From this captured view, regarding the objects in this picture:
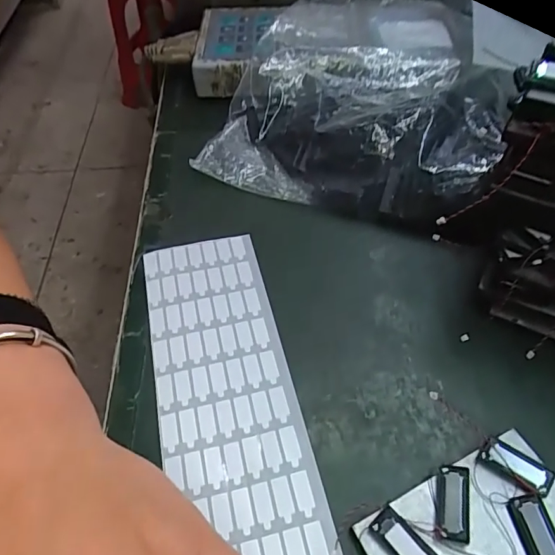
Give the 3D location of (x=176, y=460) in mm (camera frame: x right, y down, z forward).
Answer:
(-42, 77, 205)

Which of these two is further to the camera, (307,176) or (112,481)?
(307,176)

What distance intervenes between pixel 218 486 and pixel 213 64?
28.6 centimetres

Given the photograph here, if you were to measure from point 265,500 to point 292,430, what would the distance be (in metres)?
0.030

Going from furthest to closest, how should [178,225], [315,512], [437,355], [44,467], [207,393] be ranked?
[178,225], [437,355], [207,393], [315,512], [44,467]

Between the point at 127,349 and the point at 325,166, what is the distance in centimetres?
15.9

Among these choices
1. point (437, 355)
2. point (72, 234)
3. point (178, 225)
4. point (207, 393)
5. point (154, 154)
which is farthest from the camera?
point (72, 234)

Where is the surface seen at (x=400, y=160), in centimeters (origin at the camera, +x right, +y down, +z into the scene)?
(7.2, -6.8, 28.4)

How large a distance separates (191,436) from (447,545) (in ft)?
0.355

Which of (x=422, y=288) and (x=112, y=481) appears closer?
(x=112, y=481)

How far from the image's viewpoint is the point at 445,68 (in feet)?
1.101

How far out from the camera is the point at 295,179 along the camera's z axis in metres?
0.307

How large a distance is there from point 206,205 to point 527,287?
18.4 centimetres

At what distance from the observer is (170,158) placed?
33.0 centimetres

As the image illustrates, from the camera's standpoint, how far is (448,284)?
0.886 feet

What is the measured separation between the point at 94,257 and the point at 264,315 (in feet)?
4.001

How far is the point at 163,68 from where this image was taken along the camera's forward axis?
0.408m

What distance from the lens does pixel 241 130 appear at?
33.8 centimetres

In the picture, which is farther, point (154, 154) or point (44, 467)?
point (154, 154)

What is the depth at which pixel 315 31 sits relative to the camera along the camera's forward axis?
0.360 meters

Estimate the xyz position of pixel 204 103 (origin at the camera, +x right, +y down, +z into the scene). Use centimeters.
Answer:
(-5.5, -13.1, 36.6)

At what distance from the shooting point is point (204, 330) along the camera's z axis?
0.799 feet

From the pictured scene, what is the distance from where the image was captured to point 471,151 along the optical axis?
276 millimetres
